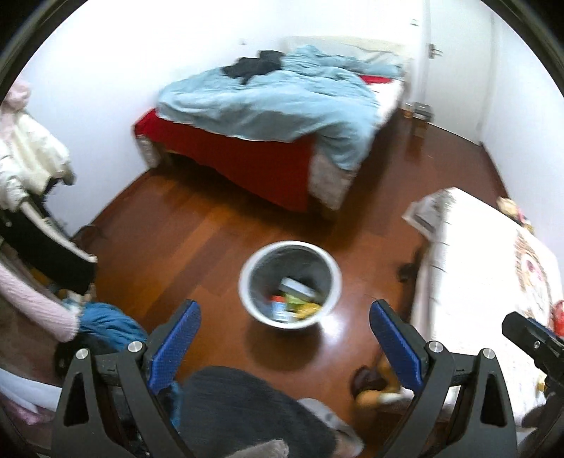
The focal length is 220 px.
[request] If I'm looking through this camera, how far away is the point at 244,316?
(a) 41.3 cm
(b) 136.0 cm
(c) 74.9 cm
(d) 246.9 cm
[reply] c
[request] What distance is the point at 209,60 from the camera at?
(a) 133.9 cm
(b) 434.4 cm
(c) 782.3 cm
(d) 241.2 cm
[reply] a
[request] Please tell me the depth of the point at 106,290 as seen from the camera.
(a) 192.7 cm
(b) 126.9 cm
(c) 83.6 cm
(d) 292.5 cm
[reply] c
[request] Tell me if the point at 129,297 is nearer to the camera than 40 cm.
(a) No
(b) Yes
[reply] a
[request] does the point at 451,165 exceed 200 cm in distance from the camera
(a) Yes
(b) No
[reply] b
